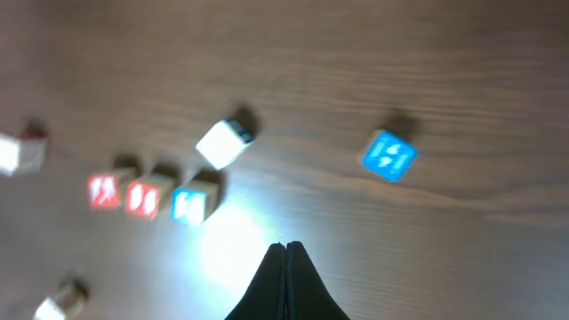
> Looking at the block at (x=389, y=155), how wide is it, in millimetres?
33
